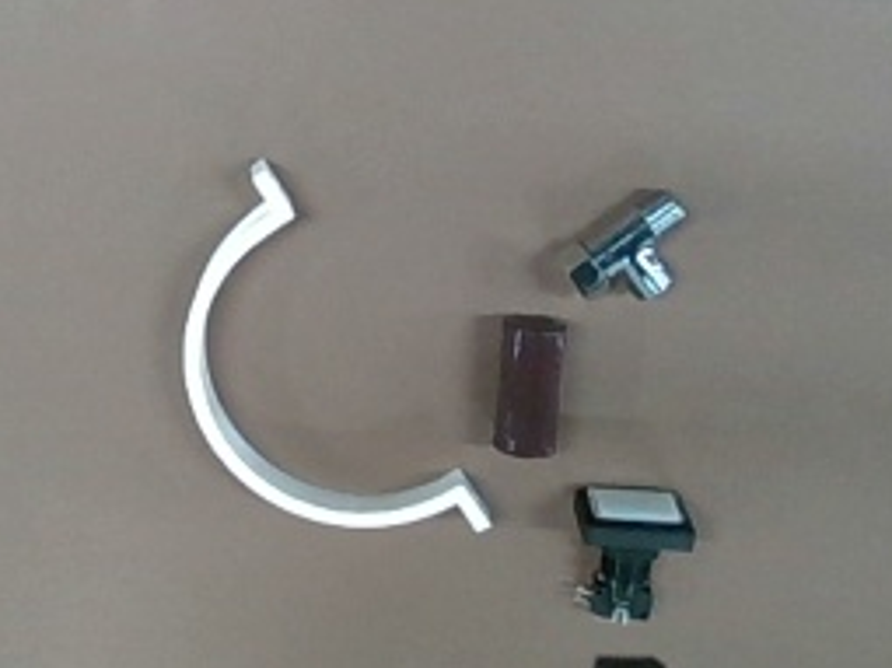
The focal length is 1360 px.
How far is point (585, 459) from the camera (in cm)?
64.4
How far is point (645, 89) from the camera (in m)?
0.610
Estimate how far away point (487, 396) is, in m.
0.640
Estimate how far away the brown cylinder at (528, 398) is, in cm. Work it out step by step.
Real size: about 6.5 cm
Opposite edges: (524, 457), (534, 317)
Apparent size = sqrt((534 - 524)^2 + (457 - 317)^2) = 140 px
Distance = focal length * real size / apparent size = 1360 * 6.5 / 140 = 63.1 cm
